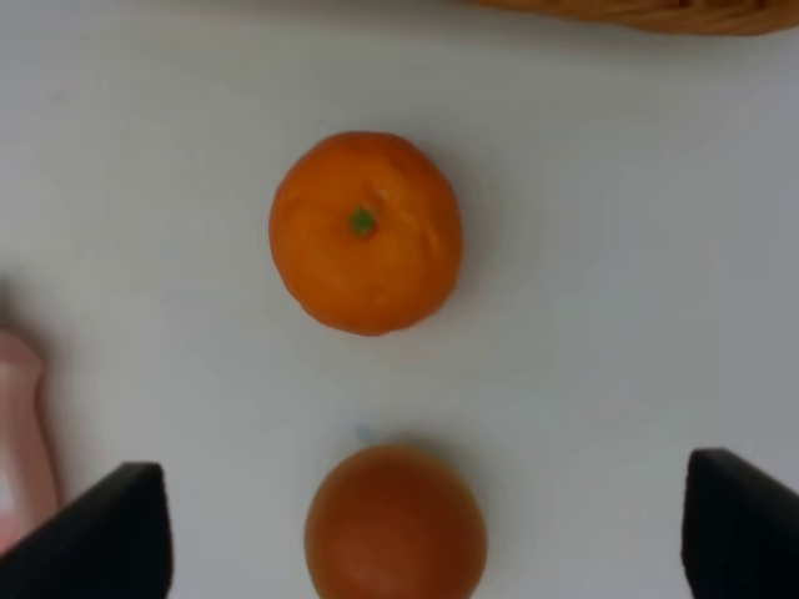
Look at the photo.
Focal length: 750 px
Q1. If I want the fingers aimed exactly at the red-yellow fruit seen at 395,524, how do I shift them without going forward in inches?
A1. Left 0.2 inches, down 3.7 inches

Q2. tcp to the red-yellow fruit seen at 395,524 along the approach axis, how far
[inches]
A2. About 4.4 inches

